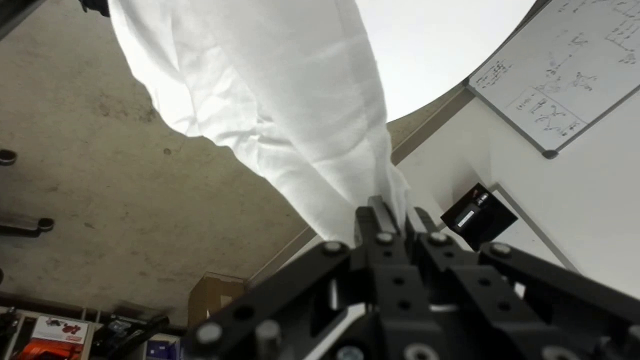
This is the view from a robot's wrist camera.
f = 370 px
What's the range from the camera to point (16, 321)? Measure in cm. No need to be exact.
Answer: approx. 184 cm
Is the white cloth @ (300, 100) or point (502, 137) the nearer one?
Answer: the white cloth @ (300, 100)
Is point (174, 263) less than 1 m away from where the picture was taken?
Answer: no
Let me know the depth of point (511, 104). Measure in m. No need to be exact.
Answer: approx. 1.43 m
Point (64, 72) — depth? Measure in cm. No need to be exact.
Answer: approx. 132 cm
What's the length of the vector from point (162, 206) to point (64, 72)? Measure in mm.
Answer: approx. 707 mm
